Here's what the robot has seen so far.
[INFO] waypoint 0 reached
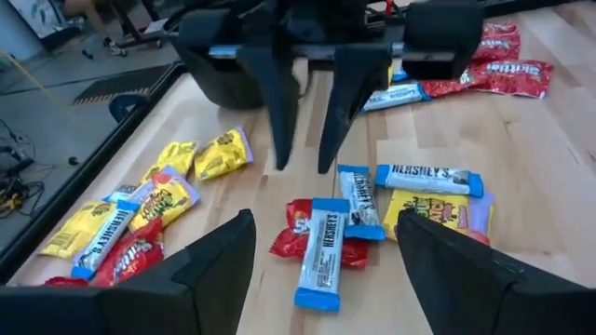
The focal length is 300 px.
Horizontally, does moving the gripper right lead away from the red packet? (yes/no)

yes

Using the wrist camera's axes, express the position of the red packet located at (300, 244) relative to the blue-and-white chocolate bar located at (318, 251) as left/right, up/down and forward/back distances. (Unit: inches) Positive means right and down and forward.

(-0.6, -0.1, +0.7)

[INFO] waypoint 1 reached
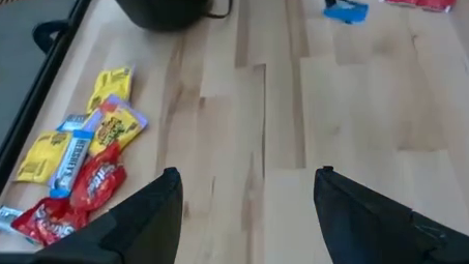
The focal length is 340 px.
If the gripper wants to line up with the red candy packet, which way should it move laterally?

left

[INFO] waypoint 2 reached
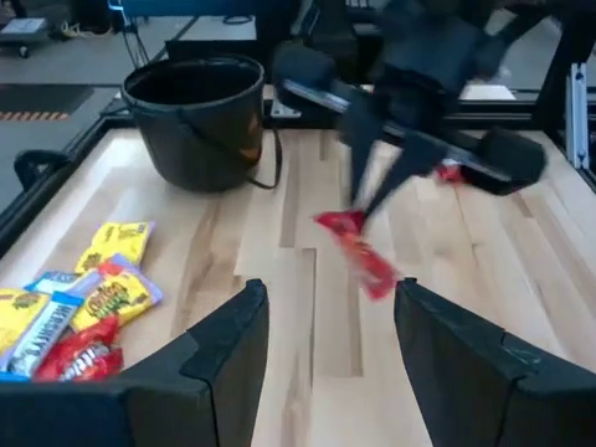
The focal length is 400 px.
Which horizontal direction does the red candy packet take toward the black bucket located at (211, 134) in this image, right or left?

right

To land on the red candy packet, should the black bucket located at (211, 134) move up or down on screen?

down

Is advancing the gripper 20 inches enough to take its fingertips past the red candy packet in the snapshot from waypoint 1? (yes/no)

yes

